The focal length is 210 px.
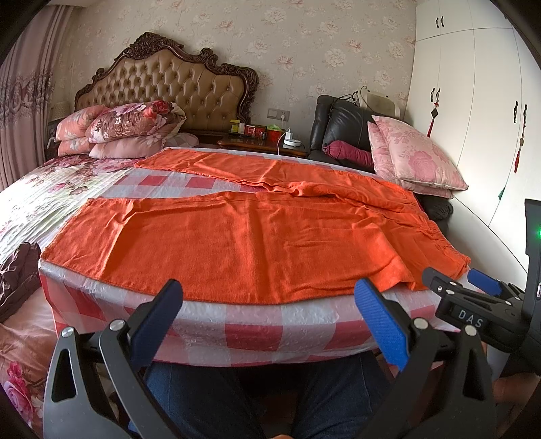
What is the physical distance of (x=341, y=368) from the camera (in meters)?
0.247

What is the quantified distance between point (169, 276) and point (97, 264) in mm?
97

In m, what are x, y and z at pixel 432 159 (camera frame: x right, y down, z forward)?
(0.812, -0.308, 0.770)

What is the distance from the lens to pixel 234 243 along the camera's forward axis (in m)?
0.244

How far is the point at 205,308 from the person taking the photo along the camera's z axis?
0.170 meters

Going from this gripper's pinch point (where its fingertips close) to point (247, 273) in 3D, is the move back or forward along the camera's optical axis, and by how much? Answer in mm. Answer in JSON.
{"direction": "forward", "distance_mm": 78}

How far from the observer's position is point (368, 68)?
118.4 cm

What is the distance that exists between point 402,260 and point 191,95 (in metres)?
1.712

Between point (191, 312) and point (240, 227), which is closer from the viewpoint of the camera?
point (191, 312)

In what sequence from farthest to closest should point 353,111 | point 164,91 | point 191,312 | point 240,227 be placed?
point 164,91
point 353,111
point 240,227
point 191,312

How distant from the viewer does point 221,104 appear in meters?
1.376

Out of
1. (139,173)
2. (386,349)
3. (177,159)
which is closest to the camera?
(386,349)

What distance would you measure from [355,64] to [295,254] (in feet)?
5.606

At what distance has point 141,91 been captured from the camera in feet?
4.282

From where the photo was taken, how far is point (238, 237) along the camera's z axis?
0.254 meters

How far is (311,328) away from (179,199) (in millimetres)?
267

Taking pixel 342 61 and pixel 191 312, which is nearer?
pixel 191 312

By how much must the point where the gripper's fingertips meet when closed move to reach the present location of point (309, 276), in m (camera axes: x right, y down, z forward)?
(0.044, 0.025, 0.085)

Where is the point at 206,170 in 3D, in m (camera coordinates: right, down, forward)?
(-0.138, -0.111, 0.431)

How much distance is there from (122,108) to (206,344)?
1487 millimetres

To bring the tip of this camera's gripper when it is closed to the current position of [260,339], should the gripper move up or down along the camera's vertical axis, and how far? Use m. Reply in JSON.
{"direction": "down", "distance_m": 0.073}

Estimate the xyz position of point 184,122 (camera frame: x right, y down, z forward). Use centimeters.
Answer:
(-68.3, -79.3, 144.6)

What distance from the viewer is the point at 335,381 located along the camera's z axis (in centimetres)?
23.5

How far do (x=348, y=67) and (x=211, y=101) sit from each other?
1114 millimetres

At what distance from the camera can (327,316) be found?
0.590ft

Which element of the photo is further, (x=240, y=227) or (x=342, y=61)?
(x=342, y=61)

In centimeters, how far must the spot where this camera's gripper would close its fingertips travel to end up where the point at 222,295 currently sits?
7.5
